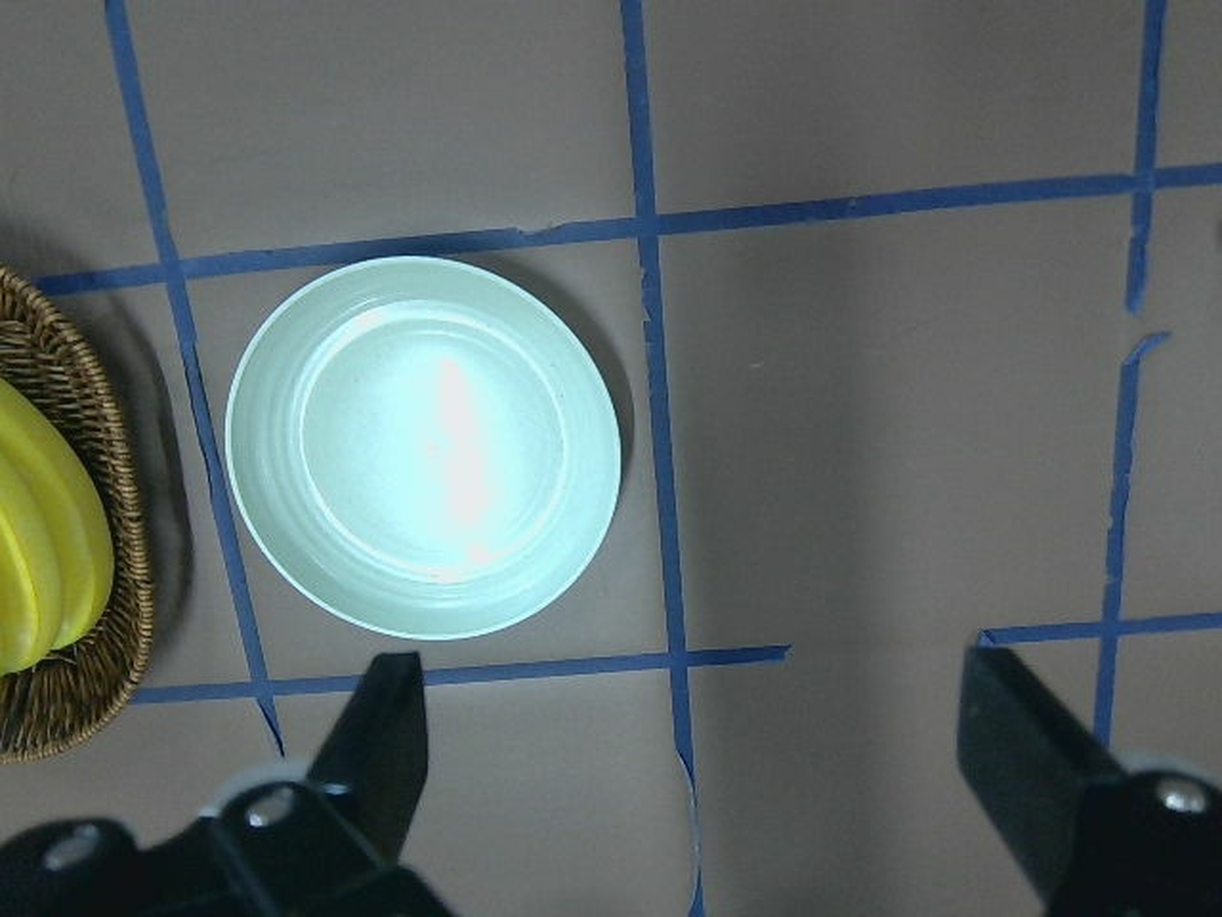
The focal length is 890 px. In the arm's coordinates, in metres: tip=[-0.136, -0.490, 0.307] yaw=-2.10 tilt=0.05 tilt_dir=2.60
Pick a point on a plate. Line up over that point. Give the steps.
Plate: pixel (422, 434)
Where the gripper would land: (662, 379)
Error right in the image ≈ -0.124 m
Error up in the image ≈ -0.025 m
Image right, in the arm's axes = (cos(yaw), sin(yaw)) = (cos(-2.10), sin(-2.10)) = (-0.505, -0.863)
Image up, in the arm's axes = (-sin(yaw), cos(yaw)) = (0.863, -0.505)
Move = error right * image right + error up * image up = -0.124 * (-0.505, -0.863) + (-0.025) * (0.863, -0.505) = (0.041, 0.120) m
New position = tip + move = (-0.136, -0.490) + (0.041, 0.120) = (-0.095, -0.370) m
Distance to move = sqrt(0.041^2 + 0.120^2) = 0.127 m
Already lined up (within 0.02 m)? 0.127 >= 0.02, so no
